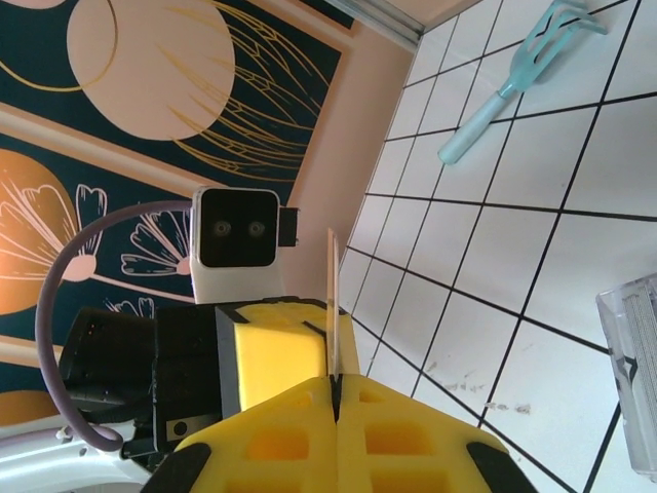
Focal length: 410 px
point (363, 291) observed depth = 63.1 cm
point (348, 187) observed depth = 79.0 cm
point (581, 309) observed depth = 31.4 cm
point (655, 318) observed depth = 25.2 cm
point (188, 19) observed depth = 66.2 cm
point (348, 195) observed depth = 79.2 cm
